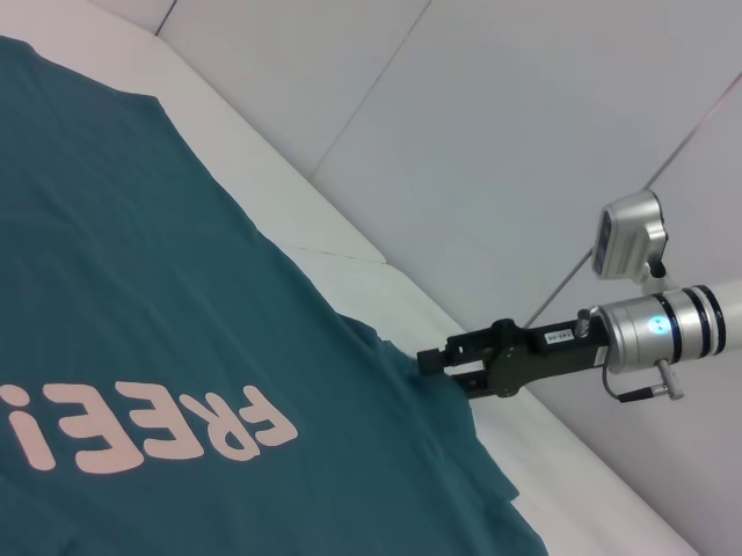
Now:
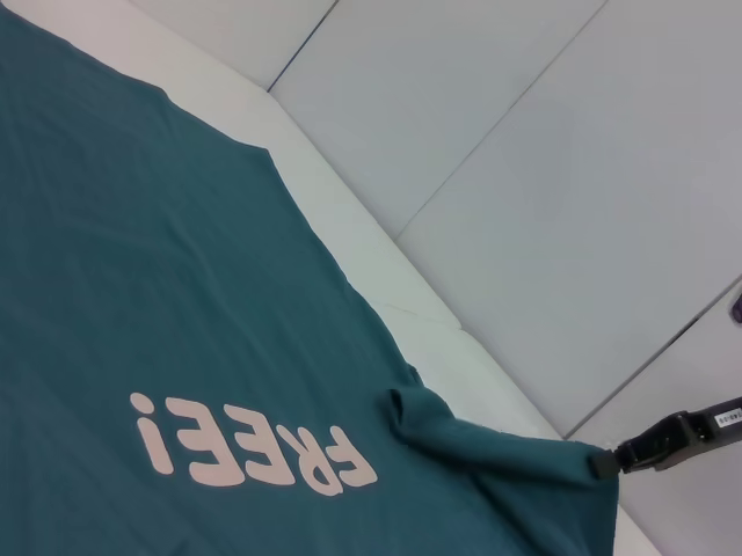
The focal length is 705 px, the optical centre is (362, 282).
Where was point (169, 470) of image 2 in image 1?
[51, 465]
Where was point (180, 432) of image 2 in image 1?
[62, 421]
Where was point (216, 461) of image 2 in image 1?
[108, 446]
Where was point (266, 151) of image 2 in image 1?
[154, 99]
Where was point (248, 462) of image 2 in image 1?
[147, 441]
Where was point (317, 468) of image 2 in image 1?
[229, 434]
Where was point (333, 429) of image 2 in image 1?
[246, 389]
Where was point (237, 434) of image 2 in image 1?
[132, 413]
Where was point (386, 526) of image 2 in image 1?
[310, 480]
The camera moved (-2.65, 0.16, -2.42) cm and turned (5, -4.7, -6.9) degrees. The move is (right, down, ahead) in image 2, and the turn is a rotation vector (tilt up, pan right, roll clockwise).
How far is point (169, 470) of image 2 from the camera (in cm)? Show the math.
In image 1: (51, 465)
Lens distortion: small
Corrected for the turn = (51, 465) rotated by (-5, 4.7, 6.9) degrees = (88, 489)
Disparity in x = 88 - 169 = -81 px
Pixels from centre = 88 - 362 = -274 px
Depth = (focal length * move right - pixels from centre * move ahead) / disparity = (705 * (-2.65) - (-274) * (-2.42)) / (-81) = (-1868.25 - 663.08) / (-81) = -2531.33 / (-81) = 31.3 cm
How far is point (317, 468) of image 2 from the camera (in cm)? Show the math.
In image 1: (229, 434)
Lens distortion: small
Corrected for the turn = (229, 434) rotated by (-5, 4.7, 6.9) degrees = (265, 483)
Disparity in x = 265 - 317 = -52 px
Pixels from centre = 265 - 362 = -97 px
Depth = (focal length * move right - pixels from centre * move ahead) / disparity = (705 * (-2.65) - (-97) * (-2.42)) / (-52) = (-1868.25 - 234.74) / (-52) = -2102.99 / (-52) = 40.4 cm
